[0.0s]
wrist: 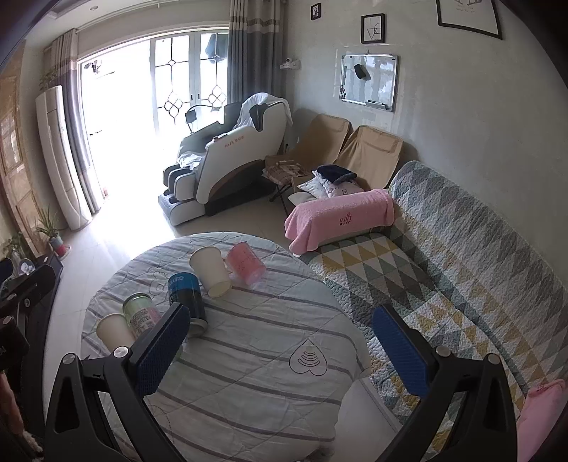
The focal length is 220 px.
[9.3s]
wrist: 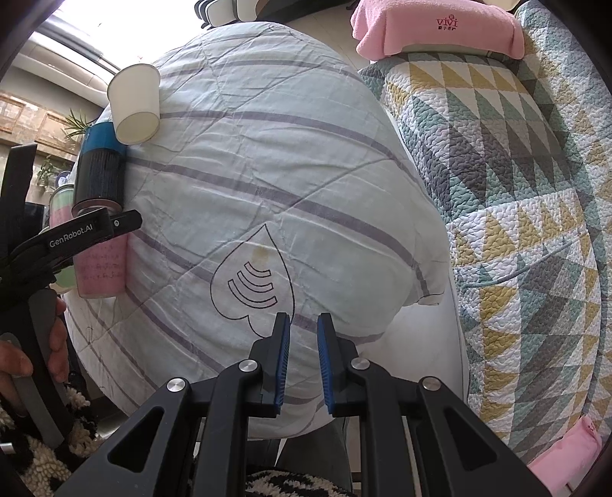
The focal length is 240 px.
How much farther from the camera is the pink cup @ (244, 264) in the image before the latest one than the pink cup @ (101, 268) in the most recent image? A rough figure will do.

28cm

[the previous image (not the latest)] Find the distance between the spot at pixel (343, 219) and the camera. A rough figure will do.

104cm

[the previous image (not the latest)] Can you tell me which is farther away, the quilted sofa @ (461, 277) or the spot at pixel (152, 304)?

The quilted sofa @ (461, 277)

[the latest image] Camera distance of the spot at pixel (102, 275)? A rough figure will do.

16cm

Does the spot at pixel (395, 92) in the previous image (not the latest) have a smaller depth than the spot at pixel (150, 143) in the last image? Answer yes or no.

No

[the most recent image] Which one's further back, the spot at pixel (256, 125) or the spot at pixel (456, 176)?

The spot at pixel (456, 176)

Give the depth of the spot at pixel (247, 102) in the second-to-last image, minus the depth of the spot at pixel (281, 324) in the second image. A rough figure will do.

183cm

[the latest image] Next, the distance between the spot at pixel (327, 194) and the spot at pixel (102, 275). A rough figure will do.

21cm

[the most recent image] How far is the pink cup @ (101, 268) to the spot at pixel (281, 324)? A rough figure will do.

19cm

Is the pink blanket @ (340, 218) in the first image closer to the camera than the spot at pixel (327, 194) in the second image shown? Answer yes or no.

No

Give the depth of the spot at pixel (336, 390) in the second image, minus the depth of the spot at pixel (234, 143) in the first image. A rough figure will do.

-159cm

